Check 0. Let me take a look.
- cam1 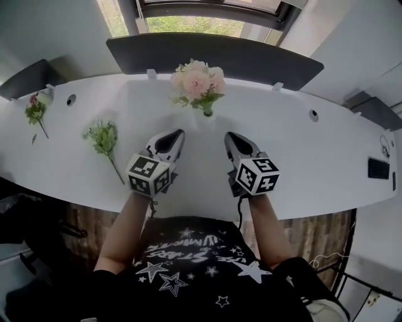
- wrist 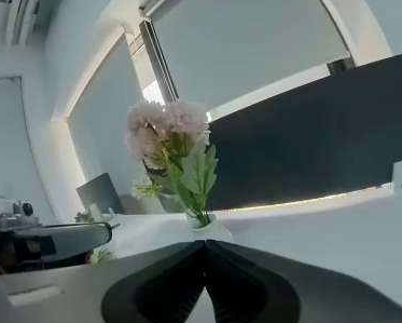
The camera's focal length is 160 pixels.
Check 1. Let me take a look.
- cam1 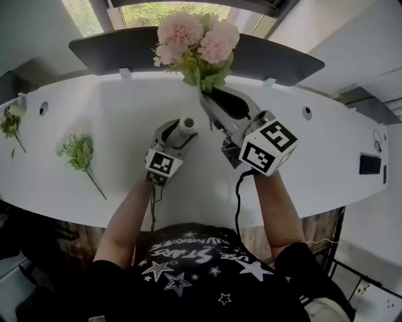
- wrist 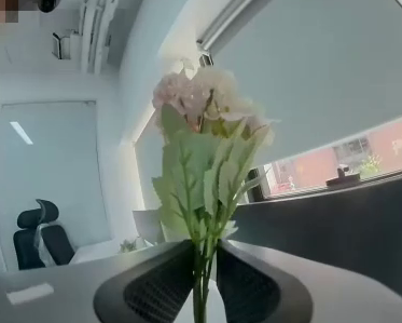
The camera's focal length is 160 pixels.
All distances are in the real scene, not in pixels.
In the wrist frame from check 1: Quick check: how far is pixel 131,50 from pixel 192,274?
Just about 171.8 cm.
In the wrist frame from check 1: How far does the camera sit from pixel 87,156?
I'd estimate 157.2 cm.
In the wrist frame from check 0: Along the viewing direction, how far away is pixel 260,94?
Maybe 54.4 cm.
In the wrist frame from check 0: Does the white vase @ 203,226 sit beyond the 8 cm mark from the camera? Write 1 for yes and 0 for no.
1
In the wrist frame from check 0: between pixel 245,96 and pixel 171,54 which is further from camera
Pixel 171,54 lies farther out.
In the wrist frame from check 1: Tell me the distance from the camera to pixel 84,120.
The depth is 162.3 cm.
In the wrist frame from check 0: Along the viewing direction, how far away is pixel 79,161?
It's roughly 143.7 cm from the lens.
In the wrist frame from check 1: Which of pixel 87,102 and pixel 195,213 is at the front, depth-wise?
Pixel 195,213 is in front.
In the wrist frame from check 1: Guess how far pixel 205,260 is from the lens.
That's 10.1 cm.
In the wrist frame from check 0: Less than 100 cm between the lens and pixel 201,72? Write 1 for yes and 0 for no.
1
